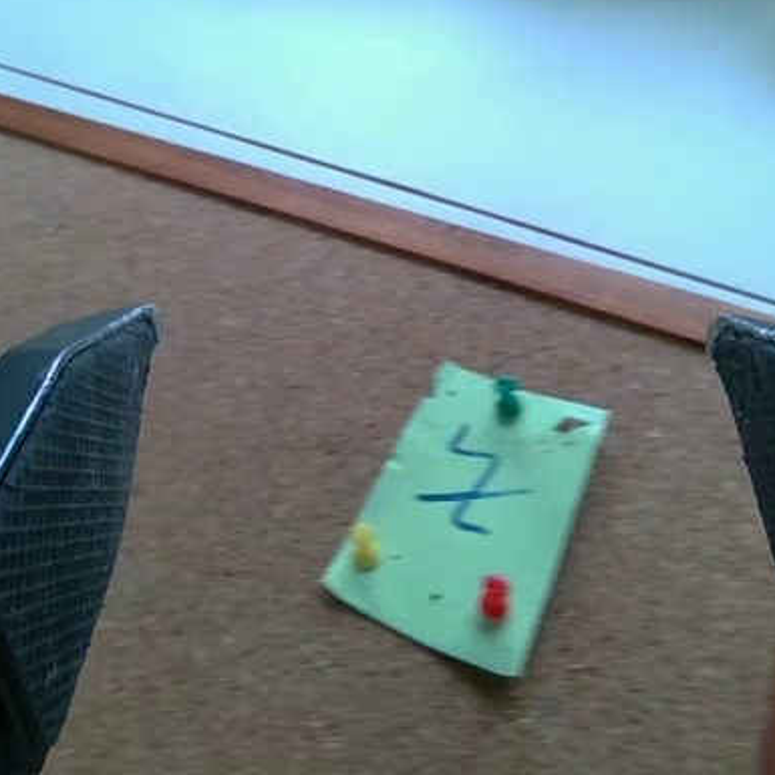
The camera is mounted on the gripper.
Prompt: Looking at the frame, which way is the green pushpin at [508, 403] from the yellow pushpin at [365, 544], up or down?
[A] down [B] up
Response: B

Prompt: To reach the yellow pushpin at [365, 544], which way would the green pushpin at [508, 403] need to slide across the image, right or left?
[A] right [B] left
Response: B

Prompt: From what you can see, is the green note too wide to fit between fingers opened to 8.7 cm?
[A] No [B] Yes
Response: A

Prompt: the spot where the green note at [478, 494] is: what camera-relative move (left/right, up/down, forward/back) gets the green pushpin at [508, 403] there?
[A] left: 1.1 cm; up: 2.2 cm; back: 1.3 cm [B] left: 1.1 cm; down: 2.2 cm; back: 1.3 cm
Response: B

